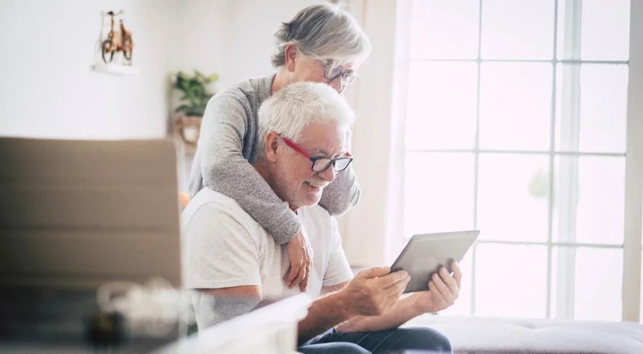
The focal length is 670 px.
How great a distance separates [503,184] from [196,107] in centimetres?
198

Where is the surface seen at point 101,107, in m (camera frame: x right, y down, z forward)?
(-1.14, -0.36, 3.45)

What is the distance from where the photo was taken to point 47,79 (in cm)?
296

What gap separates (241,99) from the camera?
2.16 m

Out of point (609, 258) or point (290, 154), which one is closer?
point (290, 154)

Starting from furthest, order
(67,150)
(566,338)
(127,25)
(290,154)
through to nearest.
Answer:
(127,25) → (566,338) → (290,154) → (67,150)

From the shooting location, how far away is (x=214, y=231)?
1548 millimetres

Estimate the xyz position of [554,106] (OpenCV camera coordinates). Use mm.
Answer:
(1455, -439, 4148)

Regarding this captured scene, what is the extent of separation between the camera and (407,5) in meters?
4.10

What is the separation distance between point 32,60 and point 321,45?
4.76 feet

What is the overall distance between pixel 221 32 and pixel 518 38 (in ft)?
6.14

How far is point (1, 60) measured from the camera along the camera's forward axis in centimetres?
261

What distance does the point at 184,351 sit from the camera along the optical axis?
2.46 feet

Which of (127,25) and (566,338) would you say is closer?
(566,338)

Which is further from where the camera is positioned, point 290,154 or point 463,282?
point 463,282

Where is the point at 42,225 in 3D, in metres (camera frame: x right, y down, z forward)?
(-0.55, 0.10, 1.32)

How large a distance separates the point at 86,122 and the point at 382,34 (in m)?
1.79

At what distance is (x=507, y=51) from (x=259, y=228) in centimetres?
298

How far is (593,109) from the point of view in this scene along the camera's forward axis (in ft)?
13.5

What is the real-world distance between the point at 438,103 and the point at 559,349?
2.27 m

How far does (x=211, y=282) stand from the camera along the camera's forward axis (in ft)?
4.85

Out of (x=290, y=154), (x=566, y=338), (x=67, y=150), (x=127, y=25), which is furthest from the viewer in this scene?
(x=127, y=25)

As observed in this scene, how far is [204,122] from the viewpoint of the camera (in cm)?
216
